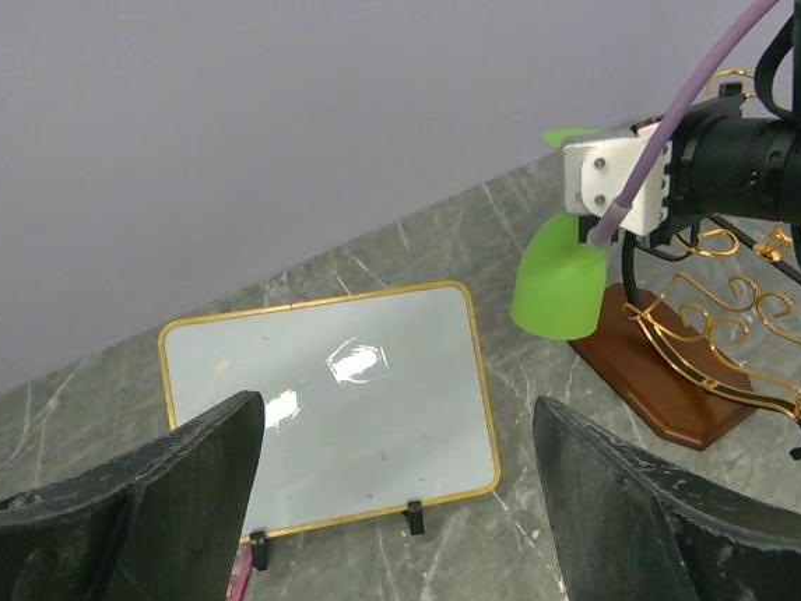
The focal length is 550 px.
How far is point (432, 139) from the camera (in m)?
0.71
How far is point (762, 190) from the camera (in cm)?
30.1
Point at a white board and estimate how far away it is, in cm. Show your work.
Location: (368, 380)
Opposite edges: (310, 304), (348, 520)
Size in the image = √((348 − 310)² + (520 − 304)²) = 219 px
Physical size ≈ 20.7 cm
Distance = focal length × physical size ÷ size in the image = 550 × 20.7 ÷ 219 = 52.0 cm
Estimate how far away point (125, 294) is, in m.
0.63
